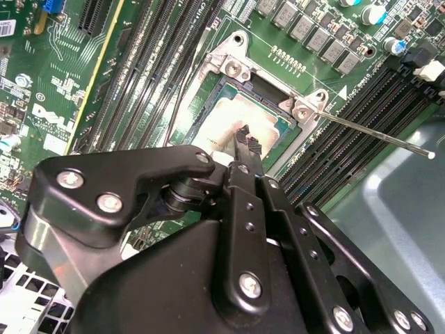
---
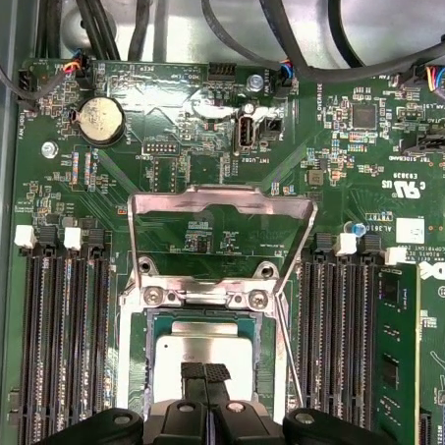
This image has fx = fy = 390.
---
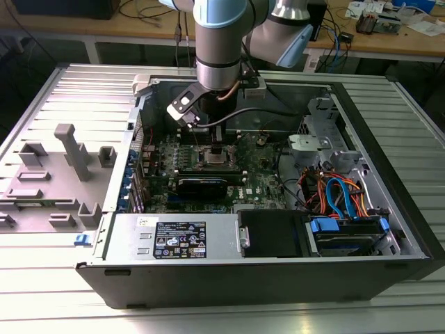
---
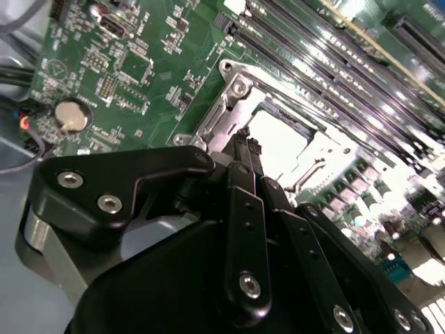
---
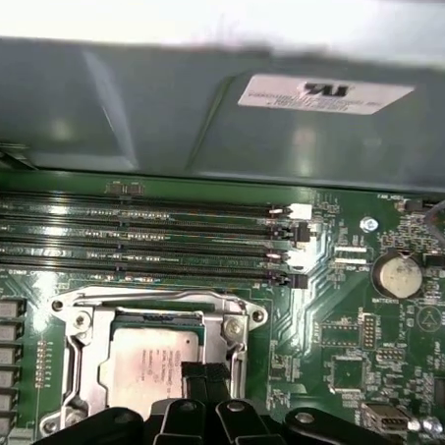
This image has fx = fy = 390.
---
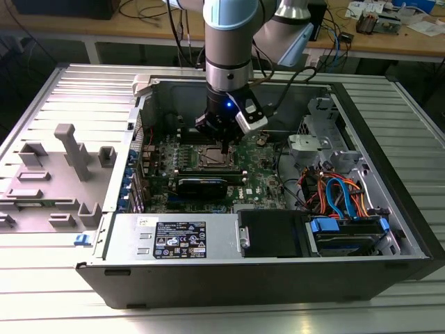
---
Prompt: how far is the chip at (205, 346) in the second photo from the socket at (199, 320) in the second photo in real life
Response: 1.1 cm.

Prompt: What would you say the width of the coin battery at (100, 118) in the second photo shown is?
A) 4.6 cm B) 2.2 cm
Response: B

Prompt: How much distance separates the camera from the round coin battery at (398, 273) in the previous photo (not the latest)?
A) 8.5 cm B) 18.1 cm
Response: B

